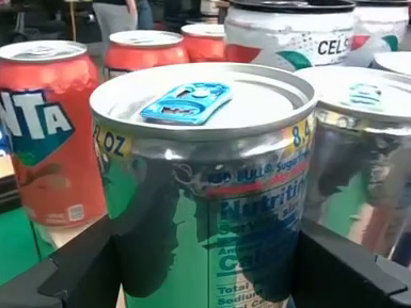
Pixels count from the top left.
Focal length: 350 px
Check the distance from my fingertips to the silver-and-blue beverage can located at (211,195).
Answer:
Roughly 4.5cm.
